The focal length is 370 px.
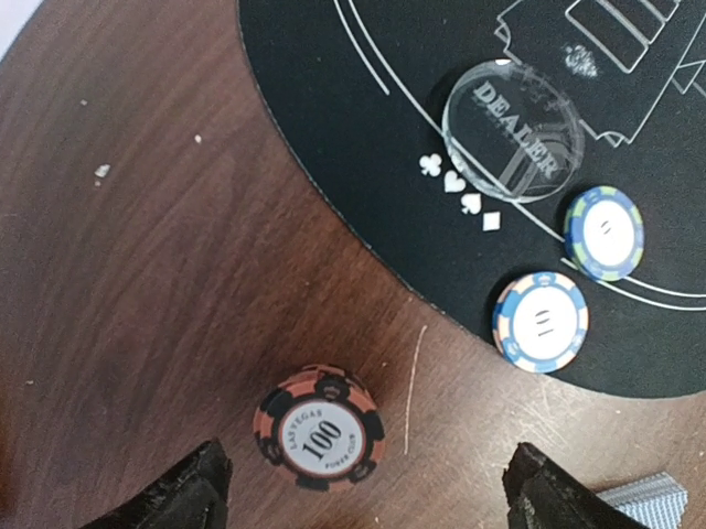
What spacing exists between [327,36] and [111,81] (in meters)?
0.116

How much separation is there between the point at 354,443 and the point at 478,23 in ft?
0.593

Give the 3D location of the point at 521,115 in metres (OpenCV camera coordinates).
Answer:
(0.064, -0.065, 0.132)

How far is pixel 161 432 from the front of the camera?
0.144m

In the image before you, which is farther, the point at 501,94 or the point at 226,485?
the point at 501,94

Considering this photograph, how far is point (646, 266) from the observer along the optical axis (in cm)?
13.7

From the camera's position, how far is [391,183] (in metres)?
0.140

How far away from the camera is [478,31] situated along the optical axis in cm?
13.9

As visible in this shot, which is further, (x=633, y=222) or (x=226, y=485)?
(x=633, y=222)

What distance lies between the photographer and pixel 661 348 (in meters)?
0.137

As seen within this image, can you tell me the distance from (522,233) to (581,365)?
64mm

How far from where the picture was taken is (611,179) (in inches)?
5.41

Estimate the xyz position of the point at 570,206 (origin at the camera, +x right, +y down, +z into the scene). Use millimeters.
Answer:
(86, -29, 136)

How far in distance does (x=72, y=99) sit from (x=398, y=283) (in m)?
0.202

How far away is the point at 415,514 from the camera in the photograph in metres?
0.142

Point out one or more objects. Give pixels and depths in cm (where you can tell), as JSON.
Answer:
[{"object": "clear Dealer disc", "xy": [513, 130]}, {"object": "blue-and-orange chip", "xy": [541, 321], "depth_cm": 13.1}, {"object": "red-and-black chip", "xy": [320, 428], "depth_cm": 10.9}, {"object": "card deck", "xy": [645, 494], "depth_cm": 12.8}, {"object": "blue-and-green chip", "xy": [603, 231], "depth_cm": 13.1}, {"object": "black mat", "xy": [364, 110], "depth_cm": 14.0}]

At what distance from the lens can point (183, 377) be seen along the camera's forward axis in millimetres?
144
